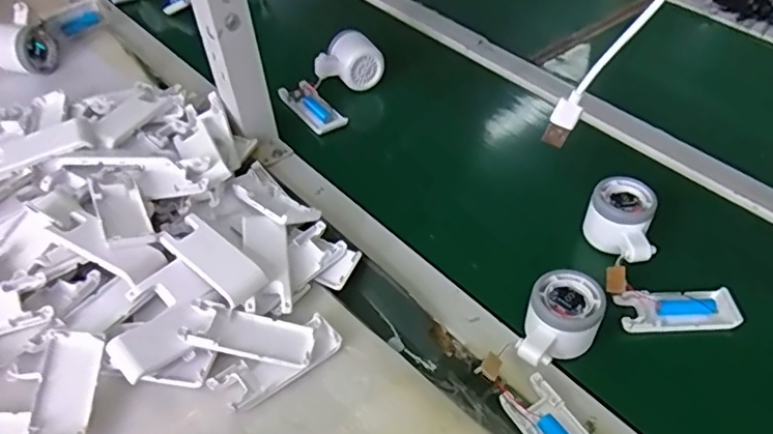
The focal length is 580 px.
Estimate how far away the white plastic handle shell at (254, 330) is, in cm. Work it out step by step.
Opposite edges: (181, 327), (311, 359)
Physical size ~ 10.8 cm
Size in the image = sqrt((311 - 181)**2 + (359 - 327)**2) = 134 px
Distance = focal length * physical size / size in the image = 580 * 10.8 / 134 = 46.7 cm
